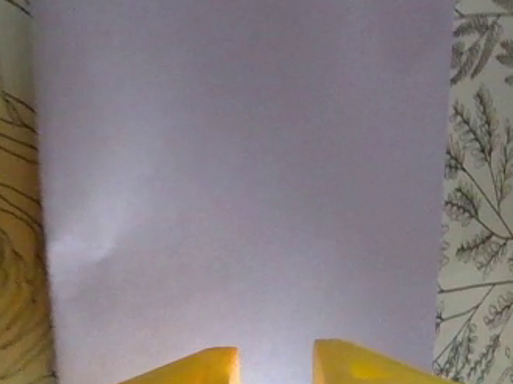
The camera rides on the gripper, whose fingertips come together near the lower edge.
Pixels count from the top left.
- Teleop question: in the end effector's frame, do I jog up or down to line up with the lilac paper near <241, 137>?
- Up.
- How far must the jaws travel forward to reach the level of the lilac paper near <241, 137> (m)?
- Around 0.024m.
